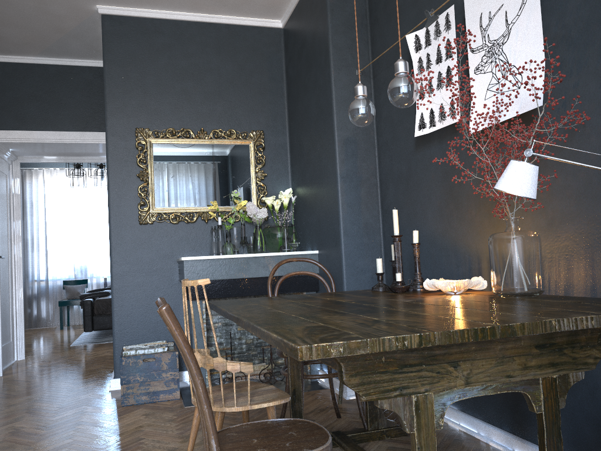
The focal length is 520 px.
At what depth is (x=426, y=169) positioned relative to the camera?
2932mm

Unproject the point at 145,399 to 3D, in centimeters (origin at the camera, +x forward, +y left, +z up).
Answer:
(349, 104, -111)

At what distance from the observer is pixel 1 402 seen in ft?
12.3

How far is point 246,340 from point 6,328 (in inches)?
109

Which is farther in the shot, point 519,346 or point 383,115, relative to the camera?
point 383,115

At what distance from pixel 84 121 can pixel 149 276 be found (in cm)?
199

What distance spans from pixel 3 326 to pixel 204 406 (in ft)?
15.7

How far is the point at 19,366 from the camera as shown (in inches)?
207

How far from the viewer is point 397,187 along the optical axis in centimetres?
328

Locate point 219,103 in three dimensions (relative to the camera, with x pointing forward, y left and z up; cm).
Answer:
(437, 68, 110)

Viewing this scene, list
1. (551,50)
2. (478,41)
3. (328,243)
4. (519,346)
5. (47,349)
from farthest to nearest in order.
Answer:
(47,349) > (328,243) > (478,41) > (551,50) > (519,346)

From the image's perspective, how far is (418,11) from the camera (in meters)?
2.95

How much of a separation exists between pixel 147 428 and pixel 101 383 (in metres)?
1.48

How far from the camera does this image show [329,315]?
1.62 meters

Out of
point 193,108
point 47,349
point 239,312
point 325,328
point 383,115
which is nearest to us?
point 325,328

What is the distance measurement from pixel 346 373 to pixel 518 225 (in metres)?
1.00

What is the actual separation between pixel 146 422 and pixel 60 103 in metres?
3.43

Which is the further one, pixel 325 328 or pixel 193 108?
pixel 193 108

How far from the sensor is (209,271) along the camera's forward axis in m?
3.65

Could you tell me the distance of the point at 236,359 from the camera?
166 inches

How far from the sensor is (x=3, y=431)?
305 centimetres

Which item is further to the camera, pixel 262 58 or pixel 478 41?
pixel 262 58

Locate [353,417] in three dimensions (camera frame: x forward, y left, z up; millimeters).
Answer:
(2949, -298, -1039)
